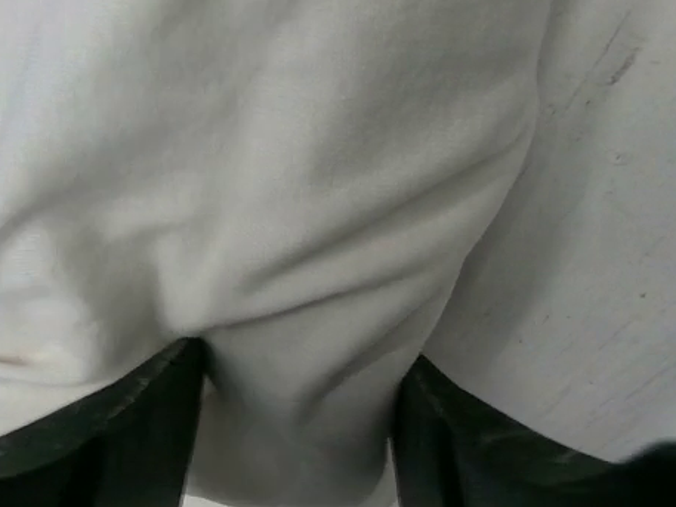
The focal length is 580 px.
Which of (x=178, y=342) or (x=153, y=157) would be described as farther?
(x=178, y=342)

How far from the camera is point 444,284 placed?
0.386 feet

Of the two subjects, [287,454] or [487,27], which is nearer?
[487,27]

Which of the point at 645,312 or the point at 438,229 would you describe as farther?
the point at 645,312

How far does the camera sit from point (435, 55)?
9.4 centimetres

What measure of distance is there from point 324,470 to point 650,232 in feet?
0.30

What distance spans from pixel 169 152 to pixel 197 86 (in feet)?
0.05

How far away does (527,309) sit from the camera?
0.14 m

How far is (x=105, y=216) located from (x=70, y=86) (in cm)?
2.7

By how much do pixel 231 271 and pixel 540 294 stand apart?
0.08 m

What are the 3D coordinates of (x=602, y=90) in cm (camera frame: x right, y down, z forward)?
(5.3, -3.2, 12.0)

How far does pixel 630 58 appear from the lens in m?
0.12

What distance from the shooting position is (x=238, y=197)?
10.8 centimetres

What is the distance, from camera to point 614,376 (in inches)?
5.59

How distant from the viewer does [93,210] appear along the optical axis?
0.381 ft

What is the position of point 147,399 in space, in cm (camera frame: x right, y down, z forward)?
(-3.5, 2.7, 10.5)

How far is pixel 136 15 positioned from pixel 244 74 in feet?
0.06

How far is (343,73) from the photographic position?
0.307 feet

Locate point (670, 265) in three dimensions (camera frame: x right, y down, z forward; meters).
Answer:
(0.071, 0.003, 0.127)

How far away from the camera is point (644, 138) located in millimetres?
120

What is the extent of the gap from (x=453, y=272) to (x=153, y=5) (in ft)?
0.24
